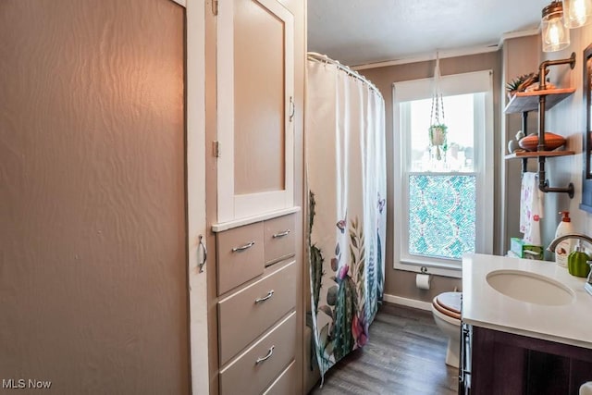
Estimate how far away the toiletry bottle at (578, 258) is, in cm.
132.4
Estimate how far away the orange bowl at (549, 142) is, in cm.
165.3
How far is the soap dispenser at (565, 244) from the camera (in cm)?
147.1
